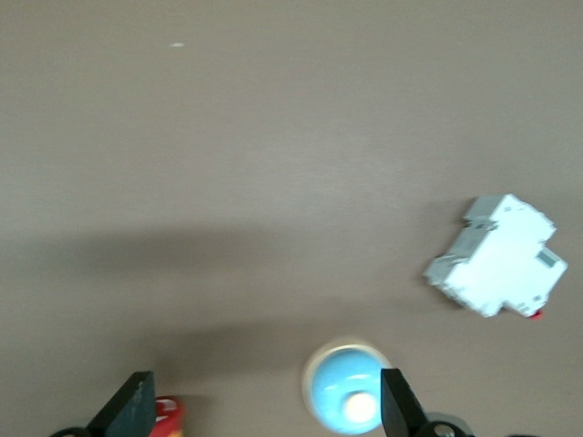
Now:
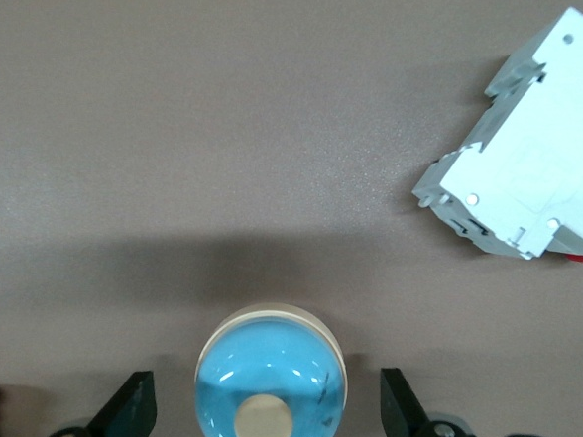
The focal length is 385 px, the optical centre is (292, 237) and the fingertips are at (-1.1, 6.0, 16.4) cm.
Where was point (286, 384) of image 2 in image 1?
[367, 385]
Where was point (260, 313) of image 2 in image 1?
[341, 347]
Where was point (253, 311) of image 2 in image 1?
[335, 344]
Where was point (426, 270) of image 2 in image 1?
[430, 316]
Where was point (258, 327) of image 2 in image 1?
[343, 355]
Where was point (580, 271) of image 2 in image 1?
[511, 319]
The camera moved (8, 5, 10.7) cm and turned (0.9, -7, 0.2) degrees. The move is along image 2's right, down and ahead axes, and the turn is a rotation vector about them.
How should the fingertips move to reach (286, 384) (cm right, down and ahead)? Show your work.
Match in image 1: (367, 385)
Lens distortion: small
With the camera's turn undone = (367, 385) rotated by (-0.9, 7, -0.2) degrees = (418, 397)
Shift in x = 418 − 286 = 132 px
Pixels from centre = 418 − 292 = 126 px
Depth = (focal length × move right − pixels from centre × move ahead) / shift = (385 × 8 − 126 × 10.7) / 132 = (3080 − 1348.2) / 132 = 1731.8 / 132 = 13.1 cm
Right of the camera = (x − centre x) × depth / focal length = (286 − 292) × 13.1 / 385 = -0.2 cm
Down from the camera = (y − centre y) × depth / focal length = (384 − 237) × 13.1 / 385 = 5.0 cm
Offset = (right, down, depth) − fingertips = (-0.2, 5.0, 13.1) − (-1.1, 6.0, 16.4) = (0.9, -1.0, -3.3) cm
Between the fingers? maybe
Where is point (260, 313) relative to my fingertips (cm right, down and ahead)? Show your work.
Match in image 1: (341, 347)
Lens distortion: small
With the camera's turn undone = (341, 347) rotated by (-0.9, 7, -0.2) degrees = (391, 356)
Shift in x = 391 − 260 = 131 px
Pixels from centre = 391 − 292 = 99 px
Depth = (focal length × move right − pixels from centre × move ahead) / shift = (385 × 8 − 99 × 10.7) / 131 = (3080 − 1059.3) / 131 = 2020.7 / 131 = 15.4 cm
Right of the camera = (x − centre x) × depth / focal length = (260 − 292) × 15.4 / 385 = -1.3 cm
Down from the camera = (y − centre y) × depth / focal length = (313 − 237) × 15.4 / 385 = 3.0 cm
Offset = (right, down, depth) − fingertips = (-1.3, 3.0, 15.4) − (-1.1, 6.0, 16.4) = (-0.2, -3.0, -1.0) cm
Between the fingers? no
